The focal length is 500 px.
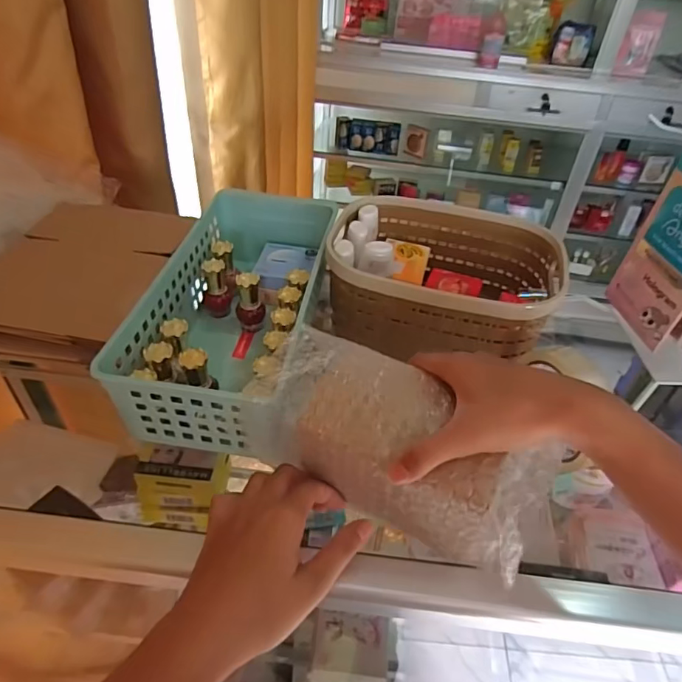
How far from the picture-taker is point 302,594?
0.955 feet

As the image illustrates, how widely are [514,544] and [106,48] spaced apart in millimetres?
658

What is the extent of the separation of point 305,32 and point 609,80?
99.7 centimetres

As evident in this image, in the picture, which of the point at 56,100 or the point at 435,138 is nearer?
the point at 56,100

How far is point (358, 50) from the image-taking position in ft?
5.506

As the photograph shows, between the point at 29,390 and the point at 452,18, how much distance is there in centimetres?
161.2

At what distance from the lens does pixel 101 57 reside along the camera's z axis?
0.587 metres

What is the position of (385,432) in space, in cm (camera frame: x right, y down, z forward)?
(2.8, 5.8, 31.8)

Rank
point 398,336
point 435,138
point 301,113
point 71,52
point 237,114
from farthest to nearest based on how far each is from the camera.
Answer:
point 435,138, point 301,113, point 237,114, point 71,52, point 398,336

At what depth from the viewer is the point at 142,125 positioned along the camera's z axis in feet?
2.194

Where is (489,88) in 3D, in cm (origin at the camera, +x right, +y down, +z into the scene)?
(45.6, -77.6, 153.9)

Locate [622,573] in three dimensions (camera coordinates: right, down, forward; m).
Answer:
(0.299, 0.247, 0.533)

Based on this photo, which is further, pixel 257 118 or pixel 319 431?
pixel 257 118

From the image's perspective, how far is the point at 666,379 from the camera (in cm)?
44.0

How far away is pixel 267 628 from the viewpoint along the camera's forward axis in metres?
0.276

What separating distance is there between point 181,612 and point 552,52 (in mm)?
1948

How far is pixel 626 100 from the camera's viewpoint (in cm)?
151.1

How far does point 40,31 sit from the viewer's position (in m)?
0.537

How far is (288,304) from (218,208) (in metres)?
0.165

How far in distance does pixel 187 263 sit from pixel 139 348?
0.110 m

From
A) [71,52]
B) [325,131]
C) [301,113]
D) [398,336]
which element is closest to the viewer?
[398,336]

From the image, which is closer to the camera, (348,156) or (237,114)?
(237,114)

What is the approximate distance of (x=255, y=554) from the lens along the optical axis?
29.5 cm
